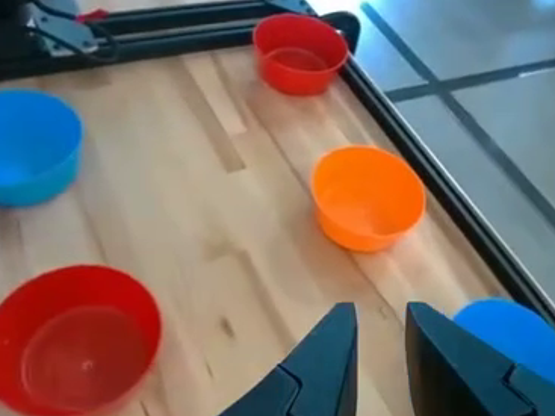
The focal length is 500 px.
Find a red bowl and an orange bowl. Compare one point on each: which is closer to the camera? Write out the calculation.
Red bowl: at (70, 338), depth ≈ 39.3 cm
Orange bowl: at (366, 185), depth ≈ 54.5 cm
Compare the depths: 39.3 < 54.5
Closer to the camera: red bowl
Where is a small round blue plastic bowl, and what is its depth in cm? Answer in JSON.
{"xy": [6, 135], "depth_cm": 47.6}
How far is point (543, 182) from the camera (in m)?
1.963
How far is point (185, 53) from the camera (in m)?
0.624
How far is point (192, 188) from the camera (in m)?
0.508
